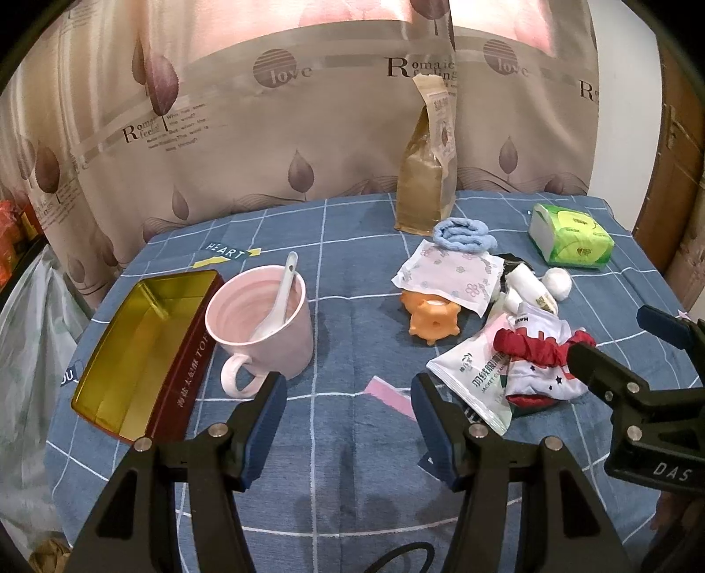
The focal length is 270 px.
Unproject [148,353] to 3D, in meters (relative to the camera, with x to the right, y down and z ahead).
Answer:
(-0.282, 0.070, 0.303)

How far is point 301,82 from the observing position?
13.66 inches

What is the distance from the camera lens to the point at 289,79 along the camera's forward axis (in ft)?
1.12

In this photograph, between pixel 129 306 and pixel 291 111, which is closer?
pixel 129 306

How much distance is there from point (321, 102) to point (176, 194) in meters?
0.36

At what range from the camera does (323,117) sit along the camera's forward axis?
0.40 metres

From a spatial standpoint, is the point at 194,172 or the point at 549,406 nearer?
the point at 549,406

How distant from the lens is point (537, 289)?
0.22 m

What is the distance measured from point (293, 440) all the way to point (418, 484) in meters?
0.11

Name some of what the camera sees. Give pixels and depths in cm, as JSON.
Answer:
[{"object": "open gold-lined tin", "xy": [137, 348], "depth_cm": 30.1}, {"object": "pink mug", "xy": [265, 322], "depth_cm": 26.8}]

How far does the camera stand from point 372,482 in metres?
0.17

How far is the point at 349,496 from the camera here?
0.17 metres

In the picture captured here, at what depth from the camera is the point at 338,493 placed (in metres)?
0.17

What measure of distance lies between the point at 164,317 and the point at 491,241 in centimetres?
47.3

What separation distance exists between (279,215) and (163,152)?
302 millimetres

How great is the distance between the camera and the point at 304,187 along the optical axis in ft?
1.67

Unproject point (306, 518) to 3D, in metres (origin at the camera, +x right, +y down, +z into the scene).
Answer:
(-0.031, 0.161, 0.154)

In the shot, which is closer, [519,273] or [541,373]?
[541,373]
